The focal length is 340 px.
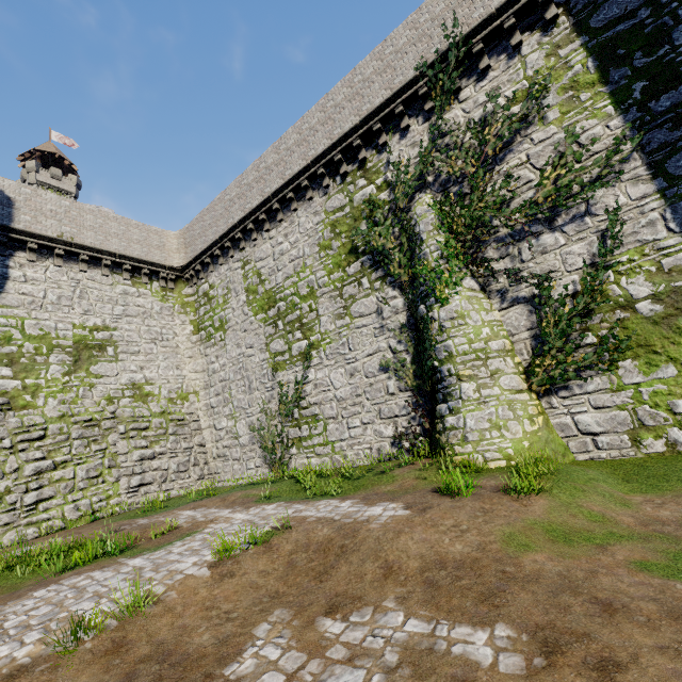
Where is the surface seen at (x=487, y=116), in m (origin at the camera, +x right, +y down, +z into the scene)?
(4.68, -7.17, 10.90)

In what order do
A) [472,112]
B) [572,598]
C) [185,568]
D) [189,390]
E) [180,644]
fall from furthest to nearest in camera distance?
[189,390] → [472,112] → [185,568] → [180,644] → [572,598]

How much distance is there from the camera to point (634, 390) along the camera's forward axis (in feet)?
28.3

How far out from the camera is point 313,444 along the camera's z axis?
14.7 metres

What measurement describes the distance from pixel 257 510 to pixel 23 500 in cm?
961

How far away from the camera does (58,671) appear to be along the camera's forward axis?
424cm

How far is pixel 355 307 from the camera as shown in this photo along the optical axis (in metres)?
13.9

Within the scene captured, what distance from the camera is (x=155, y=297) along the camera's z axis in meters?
20.0

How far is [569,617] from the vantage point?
3.68 metres

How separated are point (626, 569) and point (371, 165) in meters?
14.1

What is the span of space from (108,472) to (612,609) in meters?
17.6

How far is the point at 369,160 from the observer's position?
14016 mm

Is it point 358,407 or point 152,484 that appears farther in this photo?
point 152,484

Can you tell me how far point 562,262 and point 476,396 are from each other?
4548 mm

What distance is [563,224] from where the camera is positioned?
980 cm

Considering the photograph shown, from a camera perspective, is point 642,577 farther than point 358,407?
No

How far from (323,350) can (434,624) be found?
11.3m

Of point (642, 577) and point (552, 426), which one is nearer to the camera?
point (642, 577)

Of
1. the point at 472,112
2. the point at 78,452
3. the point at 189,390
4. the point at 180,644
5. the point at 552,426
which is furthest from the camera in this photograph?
the point at 189,390

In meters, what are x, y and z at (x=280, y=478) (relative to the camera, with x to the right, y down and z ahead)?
(-2.46, 5.65, 13.95)

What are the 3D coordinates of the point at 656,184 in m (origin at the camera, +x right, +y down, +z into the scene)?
(8.01, -3.96, 8.65)

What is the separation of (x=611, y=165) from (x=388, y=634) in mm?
11650

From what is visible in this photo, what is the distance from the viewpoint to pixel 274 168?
1675cm
